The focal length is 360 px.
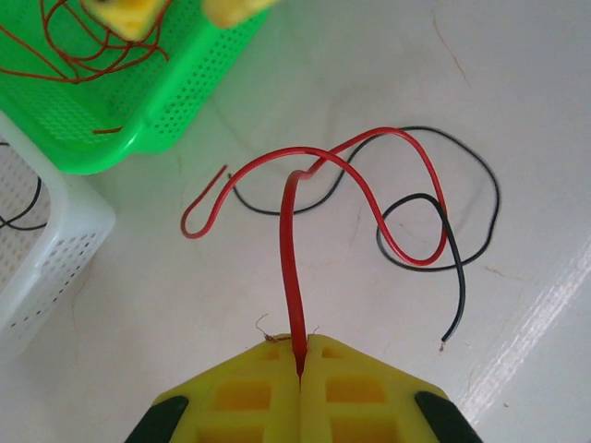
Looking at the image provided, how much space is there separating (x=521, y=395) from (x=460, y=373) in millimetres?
44

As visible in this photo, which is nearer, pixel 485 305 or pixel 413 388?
pixel 413 388

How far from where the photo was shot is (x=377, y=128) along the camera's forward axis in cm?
30.0

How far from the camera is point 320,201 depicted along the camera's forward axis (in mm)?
310

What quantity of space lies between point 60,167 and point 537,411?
1.278 feet

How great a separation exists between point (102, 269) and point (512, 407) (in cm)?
37.9

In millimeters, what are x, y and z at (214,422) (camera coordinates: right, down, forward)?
(-13, 33, 59)

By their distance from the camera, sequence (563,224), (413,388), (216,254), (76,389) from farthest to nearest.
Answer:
(76,389) → (216,254) → (563,224) → (413,388)

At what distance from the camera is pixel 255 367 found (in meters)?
0.074

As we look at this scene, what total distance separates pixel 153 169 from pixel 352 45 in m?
0.216

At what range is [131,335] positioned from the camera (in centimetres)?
34.9

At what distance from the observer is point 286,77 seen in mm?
324

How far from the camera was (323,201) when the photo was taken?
310 millimetres

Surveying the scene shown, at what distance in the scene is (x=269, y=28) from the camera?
330 millimetres

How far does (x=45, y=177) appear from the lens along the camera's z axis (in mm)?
253

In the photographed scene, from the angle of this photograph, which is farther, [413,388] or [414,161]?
[414,161]

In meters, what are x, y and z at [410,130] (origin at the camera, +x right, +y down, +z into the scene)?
(0.093, -0.074, 0.295)
